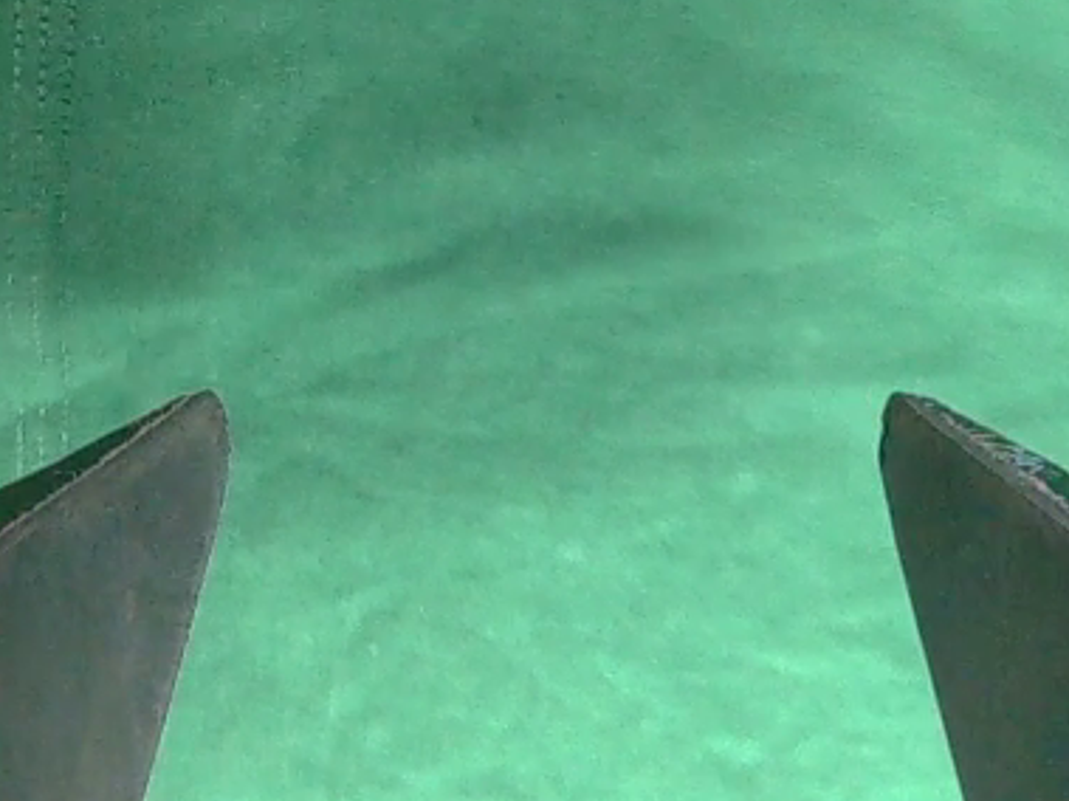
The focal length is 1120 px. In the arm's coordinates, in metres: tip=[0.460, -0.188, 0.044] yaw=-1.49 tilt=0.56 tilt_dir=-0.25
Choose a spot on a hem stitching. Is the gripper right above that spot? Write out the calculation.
Hem stitching: at (49, 18)
Where the gripper would land: (496, 328)
Error right in the picture ≈ -0.060 m
Error up in the picture ≈ 0.050 m
Picture right, in the arm's axes = (cos(yaw), sin(yaw)) = (cos(-1.49), sin(-1.49)) = (0.081, -0.997)
Picture up, in the arm's axes = (-sin(yaw), cos(yaw)) = (0.997, 0.081)
Move = error right * picture right + error up * picture up = -0.060 * (0.081, -0.997) + 0.050 * (0.997, 0.081) = (0.045, 0.064) m
New position = tip + move = (0.460, -0.188) + (0.045, 0.064) = (0.505, -0.124) m
Length of the move = sqrt(0.045^2 + 0.064^2) = 0.078 m
Lined up (within 0.02 m)? 0.078 >= 0.02, so no
